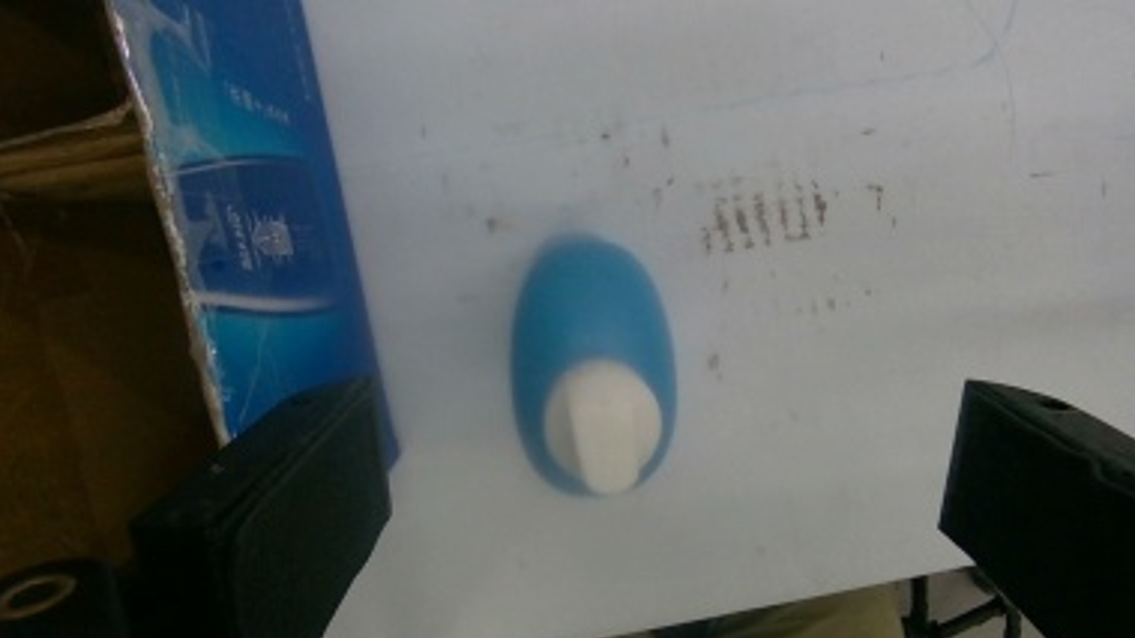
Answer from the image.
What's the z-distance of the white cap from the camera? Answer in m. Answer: The camera is separated from the white cap by 0.175 m.
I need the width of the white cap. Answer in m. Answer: To grasp the white cap, the gripper must open about 0.032 m.
